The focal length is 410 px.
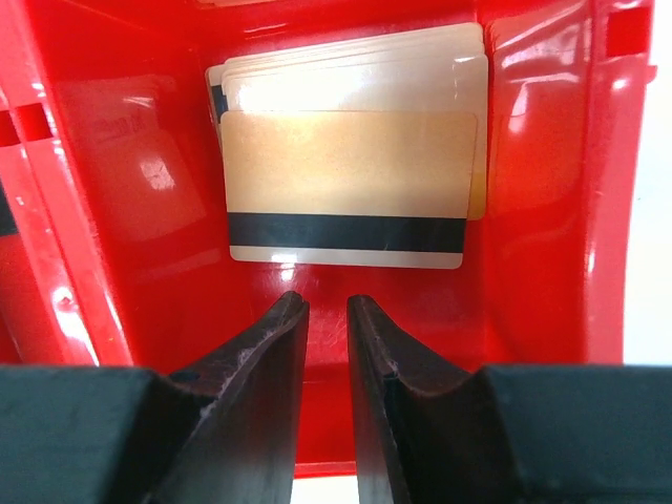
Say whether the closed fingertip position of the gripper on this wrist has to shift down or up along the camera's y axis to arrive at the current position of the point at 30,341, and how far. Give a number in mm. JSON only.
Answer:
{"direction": "down", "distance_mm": 25}

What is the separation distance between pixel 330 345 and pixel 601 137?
0.426 ft

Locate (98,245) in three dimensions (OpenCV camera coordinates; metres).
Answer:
(-0.053, -0.001, 0.091)

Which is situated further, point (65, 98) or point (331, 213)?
point (331, 213)

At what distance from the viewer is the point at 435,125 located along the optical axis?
13.1cm

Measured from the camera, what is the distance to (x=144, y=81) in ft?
0.369

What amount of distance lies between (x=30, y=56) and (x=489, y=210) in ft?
0.433

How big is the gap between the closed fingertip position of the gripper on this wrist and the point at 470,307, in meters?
0.059

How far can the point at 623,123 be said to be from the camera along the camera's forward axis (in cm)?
7.4

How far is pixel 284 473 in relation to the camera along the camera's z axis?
0.295ft

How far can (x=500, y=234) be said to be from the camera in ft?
0.446

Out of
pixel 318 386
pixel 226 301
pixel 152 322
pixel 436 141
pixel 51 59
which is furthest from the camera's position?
pixel 318 386

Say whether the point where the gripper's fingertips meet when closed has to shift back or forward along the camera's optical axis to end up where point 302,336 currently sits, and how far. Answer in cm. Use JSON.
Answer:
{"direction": "back", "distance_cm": 2.4}

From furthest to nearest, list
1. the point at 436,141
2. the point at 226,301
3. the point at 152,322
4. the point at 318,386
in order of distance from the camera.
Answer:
the point at 318,386 > the point at 226,301 > the point at 436,141 > the point at 152,322

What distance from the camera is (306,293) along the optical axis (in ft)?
0.562

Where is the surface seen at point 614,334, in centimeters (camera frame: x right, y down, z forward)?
(5.9, 1.8, 8.5)

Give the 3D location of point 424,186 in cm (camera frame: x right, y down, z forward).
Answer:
(3.0, -2.1, 13.7)

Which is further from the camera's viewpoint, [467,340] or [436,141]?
[467,340]

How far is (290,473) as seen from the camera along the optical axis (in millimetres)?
100

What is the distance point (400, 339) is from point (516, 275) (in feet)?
0.174

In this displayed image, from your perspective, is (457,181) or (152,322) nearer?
(152,322)

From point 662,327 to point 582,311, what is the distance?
10.7 cm

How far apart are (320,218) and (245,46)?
6.5cm

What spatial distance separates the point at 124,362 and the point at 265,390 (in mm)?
55

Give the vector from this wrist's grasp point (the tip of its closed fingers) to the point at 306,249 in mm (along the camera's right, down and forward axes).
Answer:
(-7, -18, 1)

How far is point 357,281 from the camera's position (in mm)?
168

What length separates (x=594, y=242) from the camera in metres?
0.081
